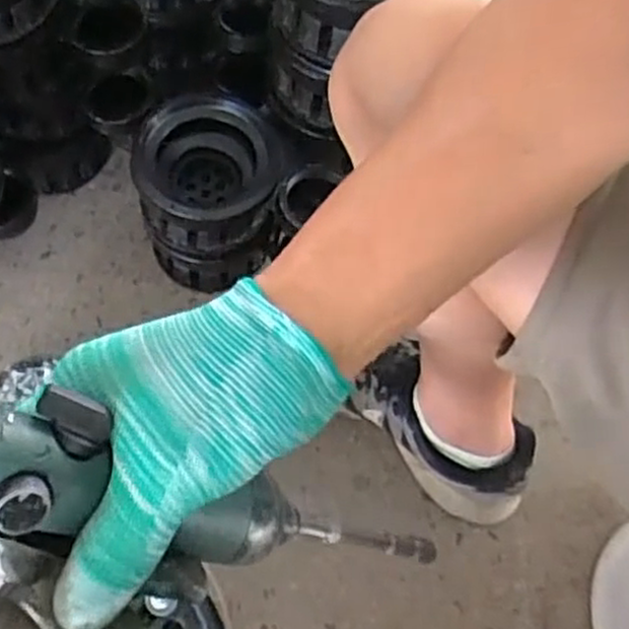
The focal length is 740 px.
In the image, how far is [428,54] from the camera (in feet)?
1.31

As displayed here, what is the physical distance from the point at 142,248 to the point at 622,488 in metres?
0.53

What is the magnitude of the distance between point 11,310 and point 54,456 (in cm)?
59.2

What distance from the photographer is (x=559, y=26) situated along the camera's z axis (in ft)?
1.04

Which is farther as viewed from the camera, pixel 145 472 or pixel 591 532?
pixel 591 532

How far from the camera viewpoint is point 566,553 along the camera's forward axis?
772 mm

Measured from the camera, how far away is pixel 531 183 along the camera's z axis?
1.046 ft

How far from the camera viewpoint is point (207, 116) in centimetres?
72.0

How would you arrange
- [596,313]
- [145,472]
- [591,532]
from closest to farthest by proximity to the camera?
[145,472] → [596,313] → [591,532]

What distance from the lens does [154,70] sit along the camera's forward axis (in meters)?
0.81

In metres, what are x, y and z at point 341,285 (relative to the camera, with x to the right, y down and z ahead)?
(0.009, -0.013, 0.291)

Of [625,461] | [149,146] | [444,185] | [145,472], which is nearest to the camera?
[145,472]

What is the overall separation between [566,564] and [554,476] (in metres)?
0.08

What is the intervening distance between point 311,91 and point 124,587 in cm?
51.9

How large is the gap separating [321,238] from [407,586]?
0.53 m

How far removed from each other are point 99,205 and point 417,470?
1.502ft

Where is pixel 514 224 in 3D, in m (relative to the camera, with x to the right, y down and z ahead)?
(0.085, -0.041, 0.328)

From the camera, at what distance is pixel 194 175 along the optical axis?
0.75 meters

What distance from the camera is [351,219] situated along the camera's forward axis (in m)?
0.30

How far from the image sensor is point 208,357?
0.893ft

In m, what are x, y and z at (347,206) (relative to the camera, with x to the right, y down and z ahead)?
(0.013, -0.046, 0.306)

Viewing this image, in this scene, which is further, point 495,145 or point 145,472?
point 495,145
